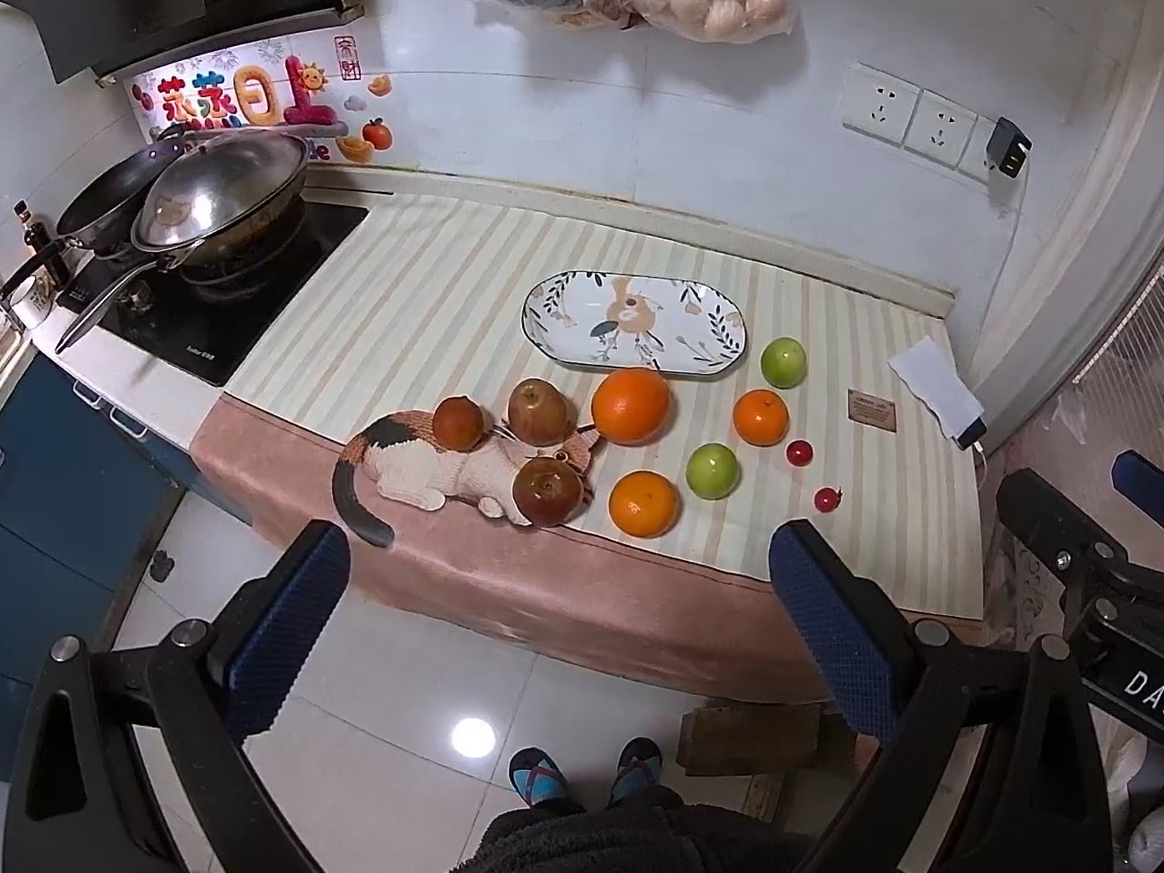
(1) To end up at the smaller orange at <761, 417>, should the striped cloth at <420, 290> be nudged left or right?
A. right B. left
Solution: A
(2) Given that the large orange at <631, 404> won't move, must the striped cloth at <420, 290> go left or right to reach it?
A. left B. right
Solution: B
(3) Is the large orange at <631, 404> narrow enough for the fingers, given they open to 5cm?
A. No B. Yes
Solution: A
